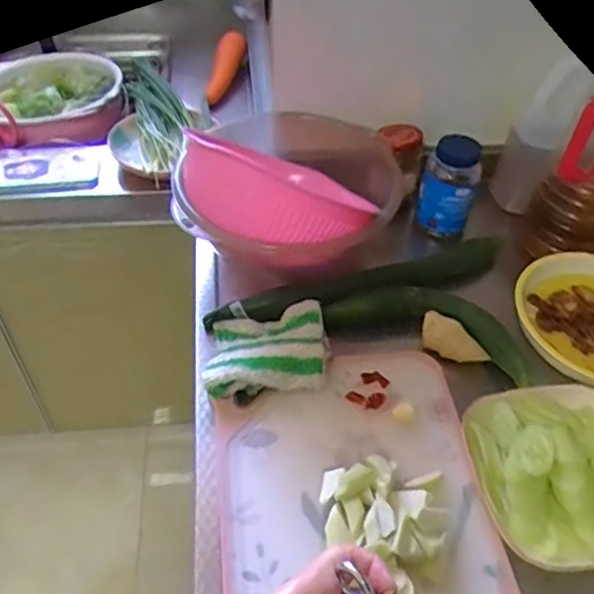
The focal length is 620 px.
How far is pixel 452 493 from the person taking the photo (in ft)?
1.926

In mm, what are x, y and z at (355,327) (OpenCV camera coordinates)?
(69, 36, 740)

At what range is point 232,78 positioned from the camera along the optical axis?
3.533 feet

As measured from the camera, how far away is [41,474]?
151.2 cm

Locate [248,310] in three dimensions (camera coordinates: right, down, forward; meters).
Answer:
(-0.056, 0.016, 0.718)

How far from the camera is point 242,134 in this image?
91.9 centimetres

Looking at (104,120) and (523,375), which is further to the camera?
(104,120)

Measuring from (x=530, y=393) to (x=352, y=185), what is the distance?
1.266 ft

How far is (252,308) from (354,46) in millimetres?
381

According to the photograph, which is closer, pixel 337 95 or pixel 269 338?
pixel 269 338

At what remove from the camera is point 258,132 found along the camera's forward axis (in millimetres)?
955

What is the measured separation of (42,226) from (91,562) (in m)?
1.095

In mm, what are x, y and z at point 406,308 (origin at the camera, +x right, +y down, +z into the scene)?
(131, 13, 741)

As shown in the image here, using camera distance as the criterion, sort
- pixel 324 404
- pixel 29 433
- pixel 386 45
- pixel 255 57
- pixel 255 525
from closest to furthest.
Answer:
pixel 255 525 → pixel 324 404 → pixel 386 45 → pixel 255 57 → pixel 29 433

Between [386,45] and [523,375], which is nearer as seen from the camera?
[523,375]

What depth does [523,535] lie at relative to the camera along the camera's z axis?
0.551 m

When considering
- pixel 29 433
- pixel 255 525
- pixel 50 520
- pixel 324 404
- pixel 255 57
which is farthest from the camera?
pixel 50 520

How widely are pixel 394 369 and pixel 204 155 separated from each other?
1.050ft

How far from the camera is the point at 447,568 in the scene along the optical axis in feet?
1.757

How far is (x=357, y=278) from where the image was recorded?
711 mm

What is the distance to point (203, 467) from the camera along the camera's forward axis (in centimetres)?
60.3

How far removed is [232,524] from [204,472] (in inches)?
2.34

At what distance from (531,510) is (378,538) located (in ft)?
0.477
